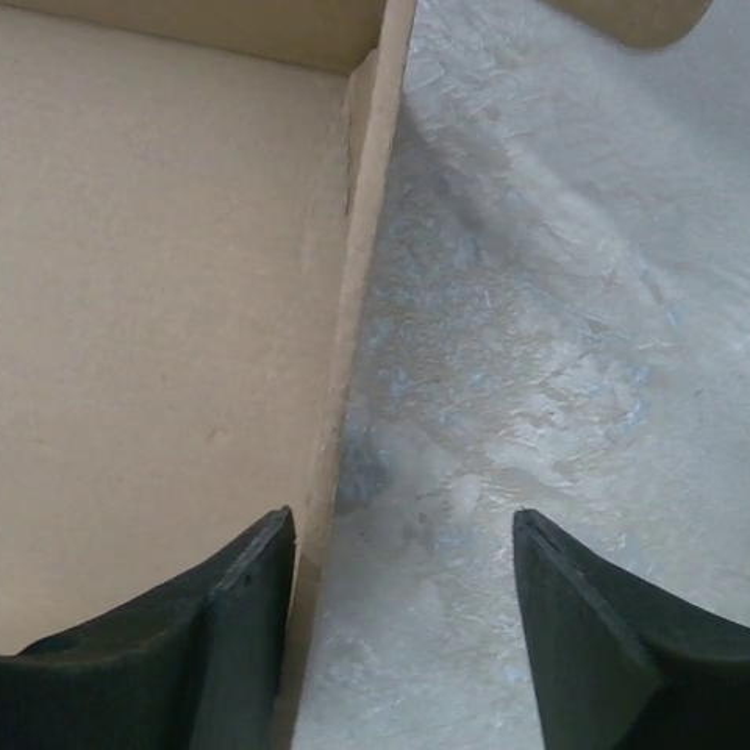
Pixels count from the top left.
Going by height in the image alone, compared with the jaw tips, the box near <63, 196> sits higher.
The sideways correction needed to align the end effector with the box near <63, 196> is 92mm left.
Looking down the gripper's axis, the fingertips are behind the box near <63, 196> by 77mm.
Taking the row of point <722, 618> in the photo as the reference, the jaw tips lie above it.
